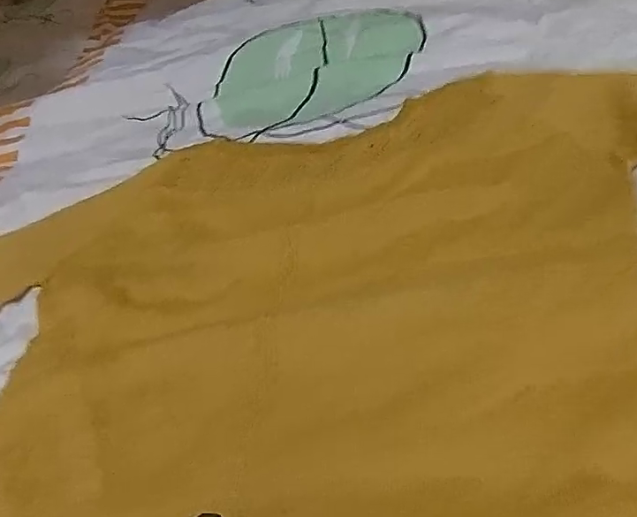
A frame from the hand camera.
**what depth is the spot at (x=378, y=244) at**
approximately 35.9 centimeters

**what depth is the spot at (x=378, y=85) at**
approximately 56.6 centimeters

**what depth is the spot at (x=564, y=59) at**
approximately 50.3 centimeters

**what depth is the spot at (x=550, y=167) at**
approximately 36.8 centimeters

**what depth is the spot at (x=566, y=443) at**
approximately 21.5 centimeters

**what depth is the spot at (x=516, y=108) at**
approximately 43.5 centimeters

